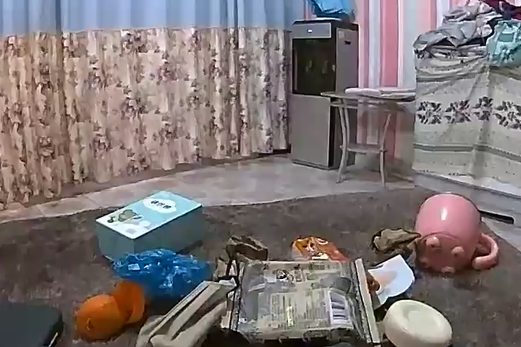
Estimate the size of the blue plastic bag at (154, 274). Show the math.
True size: about 8.8 cm
Edges: (115, 273), (210, 276)
Size in the image = sqrt((210 - 115)^2 + (276 - 273)^2) = 95 px
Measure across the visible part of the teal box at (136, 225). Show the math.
True size: about 12.4 cm
Edges: (96, 230), (202, 217)
Size in the image = sqrt((202 - 96)^2 + (230 - 217)^2) = 107 px
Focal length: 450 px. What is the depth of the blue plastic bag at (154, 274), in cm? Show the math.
Depth = focal length * true size / size in the image = 450 * 8.8 / 95 = 41.7 cm
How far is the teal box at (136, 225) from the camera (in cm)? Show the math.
Depth = focal length * true size / size in the image = 450 * 12.4 / 107 = 52.1 cm
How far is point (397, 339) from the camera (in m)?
0.335
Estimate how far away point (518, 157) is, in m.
1.857
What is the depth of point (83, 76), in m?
2.330
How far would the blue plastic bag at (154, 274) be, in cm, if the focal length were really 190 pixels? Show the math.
Depth = focal length * true size / size in the image = 190 * 8.8 / 95 = 17.6 cm
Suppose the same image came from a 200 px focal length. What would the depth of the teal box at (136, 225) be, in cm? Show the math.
Depth = focal length * true size / size in the image = 200 * 12.4 / 107 = 23.2 cm
